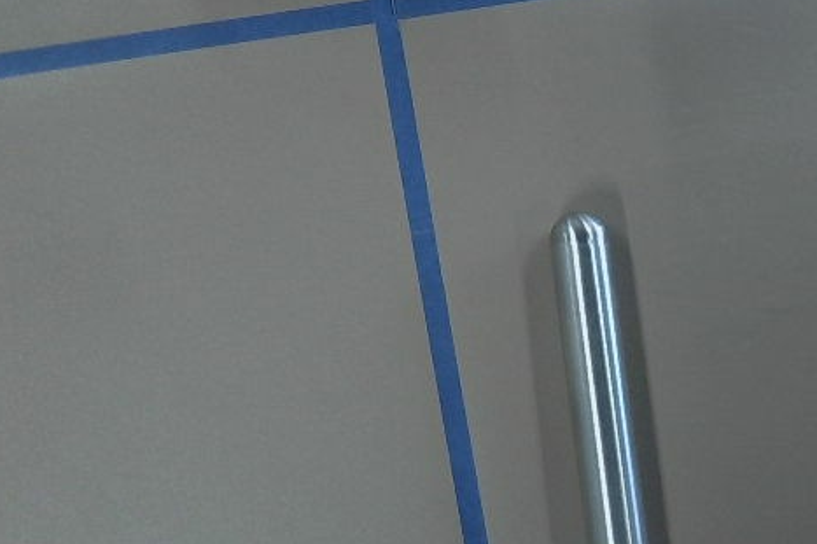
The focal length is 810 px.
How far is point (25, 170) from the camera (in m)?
0.324
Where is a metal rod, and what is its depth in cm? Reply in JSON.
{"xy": [581, 251], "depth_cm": 33.3}
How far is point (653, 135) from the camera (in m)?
0.346
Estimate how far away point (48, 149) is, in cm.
32.5
